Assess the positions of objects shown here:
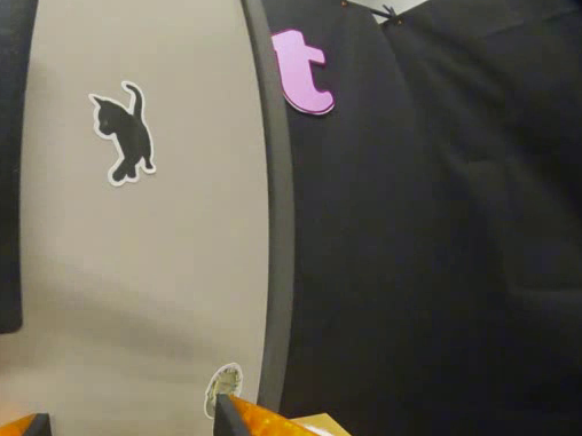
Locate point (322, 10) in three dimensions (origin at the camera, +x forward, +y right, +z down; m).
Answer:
(1.115, 0.208, -0.801)

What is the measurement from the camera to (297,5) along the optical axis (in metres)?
1.077

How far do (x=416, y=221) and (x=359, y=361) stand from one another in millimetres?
466

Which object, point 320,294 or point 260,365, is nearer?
point 260,365

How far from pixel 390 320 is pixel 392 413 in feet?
1.177

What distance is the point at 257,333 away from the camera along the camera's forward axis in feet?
0.915

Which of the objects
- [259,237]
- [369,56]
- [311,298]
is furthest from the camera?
[369,56]

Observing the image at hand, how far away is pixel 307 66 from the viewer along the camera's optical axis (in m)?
0.996

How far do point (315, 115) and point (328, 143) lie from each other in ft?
0.306

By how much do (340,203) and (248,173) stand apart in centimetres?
70.7

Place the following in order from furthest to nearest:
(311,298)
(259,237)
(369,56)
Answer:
(369,56)
(311,298)
(259,237)

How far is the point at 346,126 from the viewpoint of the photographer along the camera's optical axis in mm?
1010

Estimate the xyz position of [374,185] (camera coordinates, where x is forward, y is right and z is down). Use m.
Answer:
(1.013, 0.239, -0.101)

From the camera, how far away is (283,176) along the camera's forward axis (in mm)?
309

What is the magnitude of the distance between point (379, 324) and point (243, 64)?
885mm

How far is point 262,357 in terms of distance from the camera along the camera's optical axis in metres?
0.288

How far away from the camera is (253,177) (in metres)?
0.280

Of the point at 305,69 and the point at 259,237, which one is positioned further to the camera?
the point at 305,69

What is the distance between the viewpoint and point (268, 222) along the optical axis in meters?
0.297

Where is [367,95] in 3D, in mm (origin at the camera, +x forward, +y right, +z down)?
(1069, 268, -412)

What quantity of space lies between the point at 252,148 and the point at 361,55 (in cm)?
103.3

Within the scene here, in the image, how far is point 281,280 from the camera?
29.9 cm
